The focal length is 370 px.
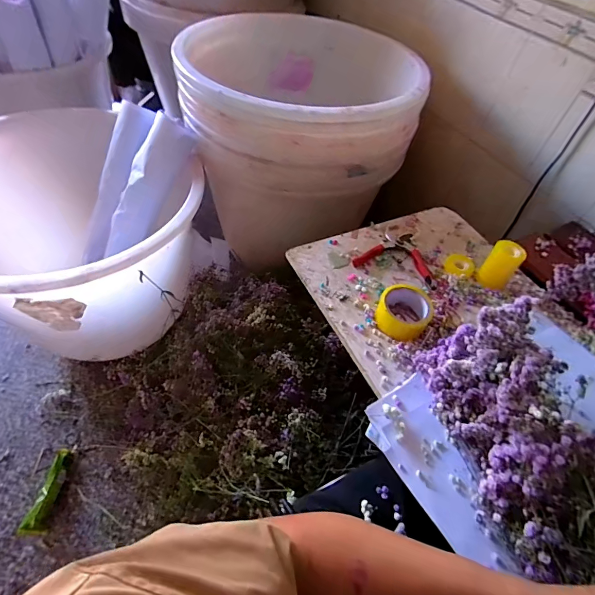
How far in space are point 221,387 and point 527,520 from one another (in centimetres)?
66.9

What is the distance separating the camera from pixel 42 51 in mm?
1299

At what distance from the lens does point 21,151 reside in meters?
1.16

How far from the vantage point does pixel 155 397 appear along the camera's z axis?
112.5 centimetres

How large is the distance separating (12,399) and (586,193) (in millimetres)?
1828

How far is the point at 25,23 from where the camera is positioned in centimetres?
123.2

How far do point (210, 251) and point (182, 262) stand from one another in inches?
4.68

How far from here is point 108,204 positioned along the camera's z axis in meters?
1.07

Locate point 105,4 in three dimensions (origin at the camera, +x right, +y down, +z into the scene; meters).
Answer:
(-0.772, -1.178, 1.472)

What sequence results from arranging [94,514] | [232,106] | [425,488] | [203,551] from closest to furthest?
[203,551] < [425,488] < [232,106] < [94,514]

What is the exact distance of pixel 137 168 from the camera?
1.04 m

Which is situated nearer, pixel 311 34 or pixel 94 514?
pixel 94 514

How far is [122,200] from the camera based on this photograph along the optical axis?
1056 millimetres

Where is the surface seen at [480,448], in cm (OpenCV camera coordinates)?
(26.4, 21.7, 52.7)

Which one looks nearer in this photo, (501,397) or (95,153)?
(501,397)

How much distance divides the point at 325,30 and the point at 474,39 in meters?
0.51

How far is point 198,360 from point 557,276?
89.4cm

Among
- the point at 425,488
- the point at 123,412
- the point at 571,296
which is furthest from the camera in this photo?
the point at 123,412

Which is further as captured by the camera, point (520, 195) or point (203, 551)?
point (520, 195)

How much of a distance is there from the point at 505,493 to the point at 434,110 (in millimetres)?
1294

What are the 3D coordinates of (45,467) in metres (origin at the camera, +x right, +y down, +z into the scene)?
(-0.716, 0.482, 1.037)

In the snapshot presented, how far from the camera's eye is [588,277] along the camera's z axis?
2.651 ft

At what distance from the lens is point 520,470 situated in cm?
45.9
